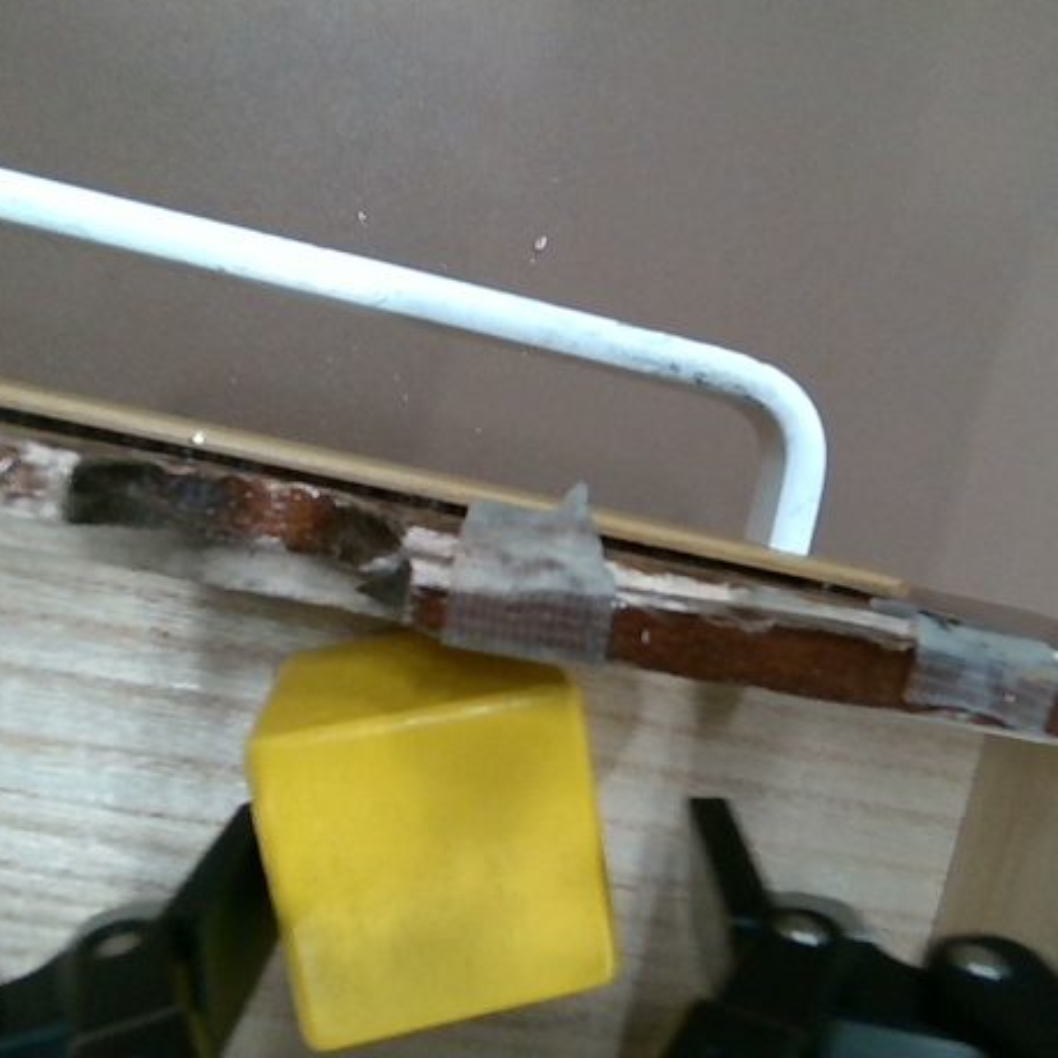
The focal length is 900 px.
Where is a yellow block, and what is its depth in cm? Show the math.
Position in the image: (424, 802)
Endpoints: (265, 860), (594, 794)
Size in pixels = √((594 - 265)² + (860 - 794)²) = 336 px
Physical size ≈ 4.8 cm
Depth = focal length · physical size / size in pixels = 900 · 4.8 / 336 = 12.9 cm
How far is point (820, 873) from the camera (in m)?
0.191
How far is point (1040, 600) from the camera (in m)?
0.325
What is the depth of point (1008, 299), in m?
0.305
